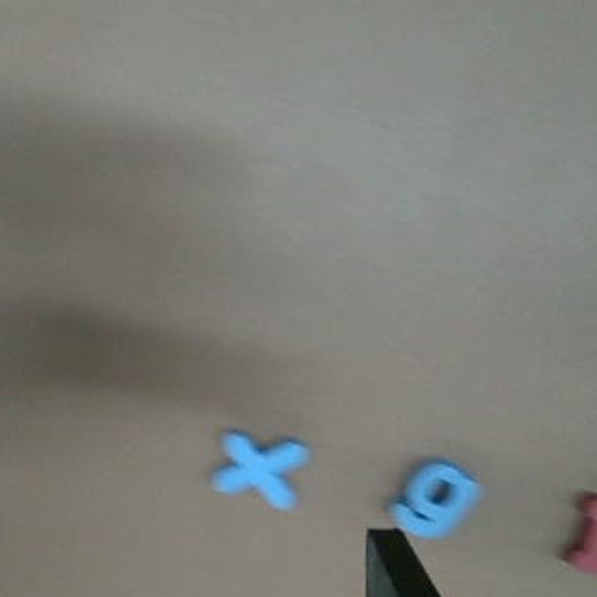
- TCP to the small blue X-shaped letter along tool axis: 12.1 centimeters.
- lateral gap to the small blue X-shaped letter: Right 3.3 centimeters.
